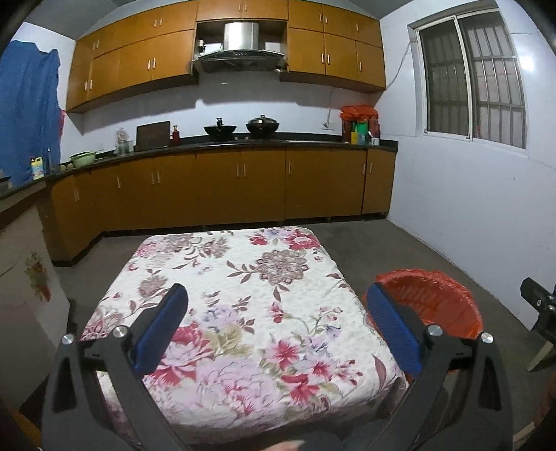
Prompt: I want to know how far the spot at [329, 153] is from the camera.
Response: 183.8 centimetres.

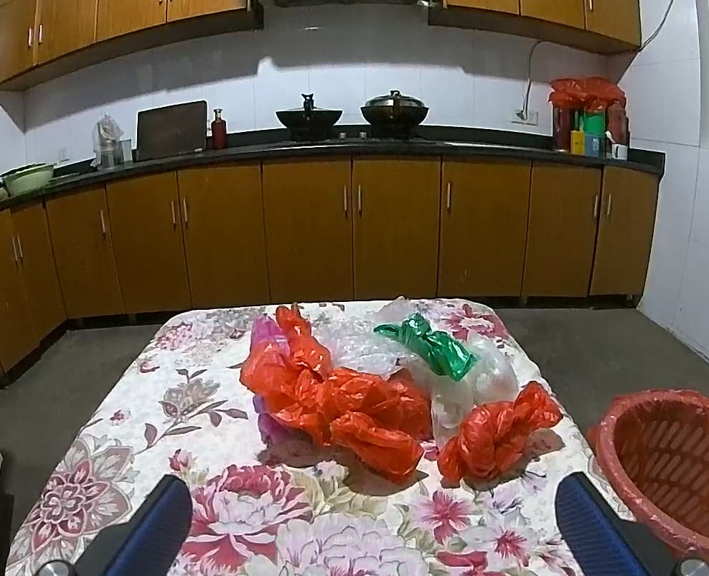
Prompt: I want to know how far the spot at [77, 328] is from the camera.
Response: 202.8 centimetres.

